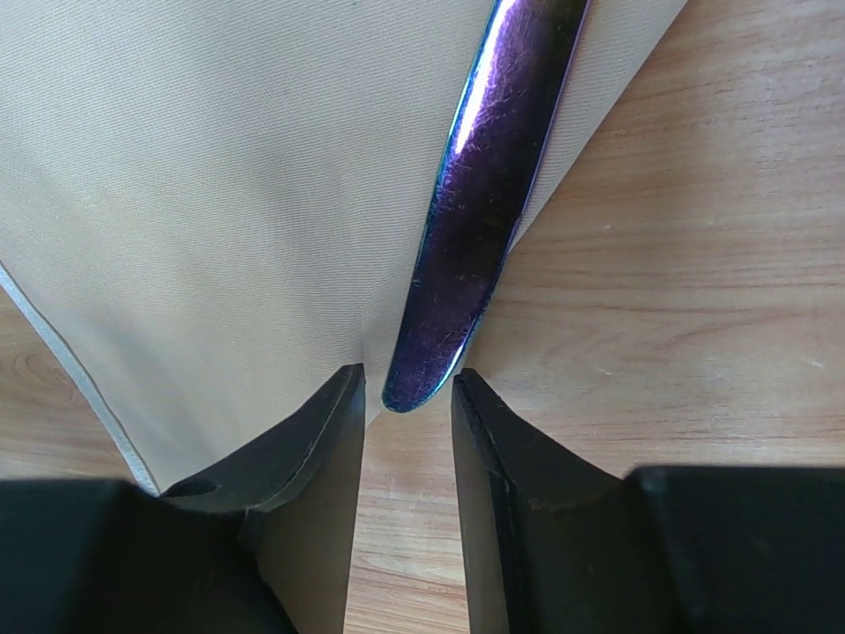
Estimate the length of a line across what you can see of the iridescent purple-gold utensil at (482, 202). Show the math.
Physical span ≈ 1.9 cm
Edges: (434, 188), (521, 214)
Apparent span = √((521 - 434)² + (214 - 188)²) = 91 px
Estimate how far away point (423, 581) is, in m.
0.22
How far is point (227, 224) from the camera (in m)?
0.15
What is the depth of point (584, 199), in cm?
11.4
